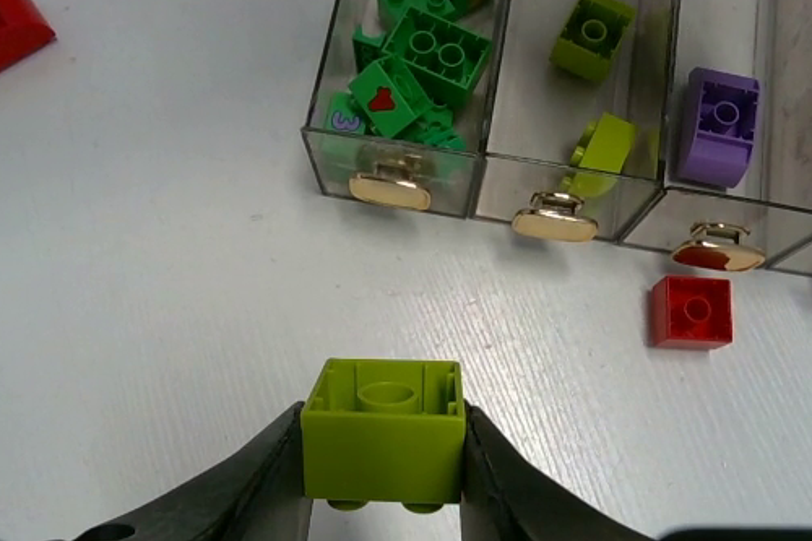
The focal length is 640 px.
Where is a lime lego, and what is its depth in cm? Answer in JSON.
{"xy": [382, 429], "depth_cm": 12.4}
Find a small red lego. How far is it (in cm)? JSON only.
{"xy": [692, 311], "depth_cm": 31.4}
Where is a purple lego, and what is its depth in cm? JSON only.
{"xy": [721, 121], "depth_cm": 33.4}
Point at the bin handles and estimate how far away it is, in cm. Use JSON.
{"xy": [552, 218], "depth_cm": 29.1}
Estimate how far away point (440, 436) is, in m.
0.125
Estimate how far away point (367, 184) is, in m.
0.297
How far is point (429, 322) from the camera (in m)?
0.326
